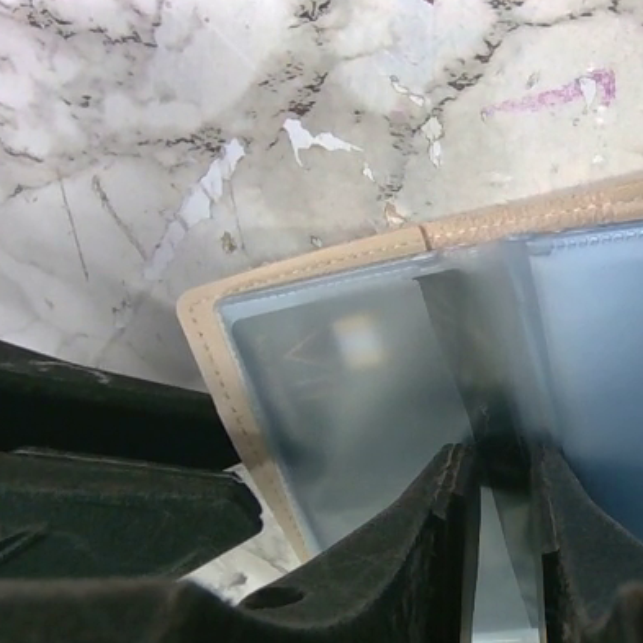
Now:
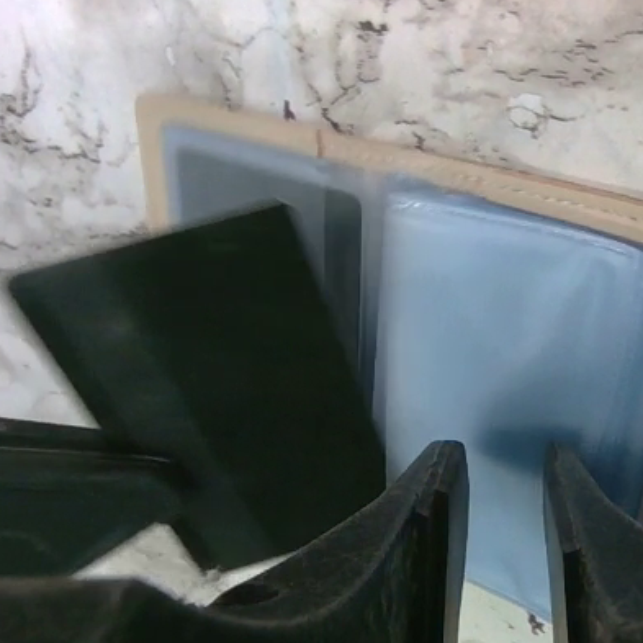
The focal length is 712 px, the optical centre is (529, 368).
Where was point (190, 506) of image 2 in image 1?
moved
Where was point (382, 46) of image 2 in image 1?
out of view
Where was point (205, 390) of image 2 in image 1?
moved
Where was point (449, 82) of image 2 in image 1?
out of view
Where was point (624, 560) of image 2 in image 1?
on the gripper
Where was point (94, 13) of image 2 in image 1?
out of view
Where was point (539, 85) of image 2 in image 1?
out of view
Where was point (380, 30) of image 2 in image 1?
out of view
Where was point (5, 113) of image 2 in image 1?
out of view
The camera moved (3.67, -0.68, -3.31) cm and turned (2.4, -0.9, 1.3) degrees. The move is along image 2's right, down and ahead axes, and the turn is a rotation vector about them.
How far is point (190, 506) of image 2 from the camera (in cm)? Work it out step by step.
Same point in image 1: it moved, so can't triangulate
Depth ≈ 15.9 cm
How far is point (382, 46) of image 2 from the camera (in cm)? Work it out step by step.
Same point in image 1: out of view, so can't triangulate
Depth ≈ 14.3 cm
